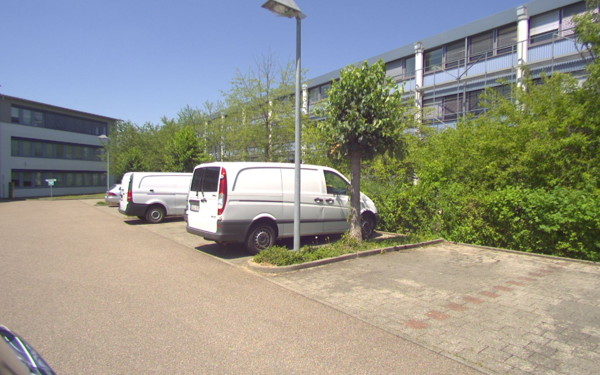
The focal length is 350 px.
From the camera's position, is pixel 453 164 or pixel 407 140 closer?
pixel 407 140

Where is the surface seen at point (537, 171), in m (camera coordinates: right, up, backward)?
(5.14, 0.34, -7.47)

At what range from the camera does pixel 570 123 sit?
7.21 metres

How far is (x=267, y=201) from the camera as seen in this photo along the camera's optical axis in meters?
7.07

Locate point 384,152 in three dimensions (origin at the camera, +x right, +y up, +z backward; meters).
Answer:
(1.77, 0.70, -7.21)

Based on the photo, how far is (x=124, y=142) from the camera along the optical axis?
37281 mm

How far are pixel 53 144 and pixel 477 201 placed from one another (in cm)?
4482

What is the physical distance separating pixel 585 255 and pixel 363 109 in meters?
4.97

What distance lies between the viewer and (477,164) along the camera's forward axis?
9087mm

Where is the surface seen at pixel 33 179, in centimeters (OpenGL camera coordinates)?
(-2842, 86, -3724)

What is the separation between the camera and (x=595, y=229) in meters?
6.32

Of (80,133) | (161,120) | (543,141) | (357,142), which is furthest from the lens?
(80,133)

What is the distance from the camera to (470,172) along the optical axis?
10.3m

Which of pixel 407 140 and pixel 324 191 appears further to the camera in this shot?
pixel 324 191

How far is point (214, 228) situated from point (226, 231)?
33cm

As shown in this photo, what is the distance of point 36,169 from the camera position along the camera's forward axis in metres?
37.3

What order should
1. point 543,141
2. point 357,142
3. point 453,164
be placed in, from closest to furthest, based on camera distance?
point 357,142 → point 543,141 → point 453,164

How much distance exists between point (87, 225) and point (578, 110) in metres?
15.2

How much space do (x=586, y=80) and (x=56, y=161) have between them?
46.8m

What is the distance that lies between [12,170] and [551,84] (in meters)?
43.9

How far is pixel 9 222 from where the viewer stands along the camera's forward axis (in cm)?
1458

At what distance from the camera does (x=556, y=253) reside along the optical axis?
7.08 metres

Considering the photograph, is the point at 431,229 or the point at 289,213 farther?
the point at 431,229
